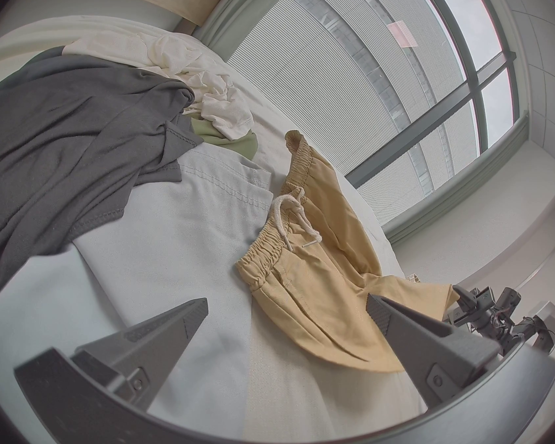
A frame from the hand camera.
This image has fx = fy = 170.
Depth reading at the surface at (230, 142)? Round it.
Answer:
22 cm
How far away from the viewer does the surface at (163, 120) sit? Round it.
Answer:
13 cm
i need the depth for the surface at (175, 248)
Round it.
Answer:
10 cm
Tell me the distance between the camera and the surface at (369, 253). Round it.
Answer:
28 cm
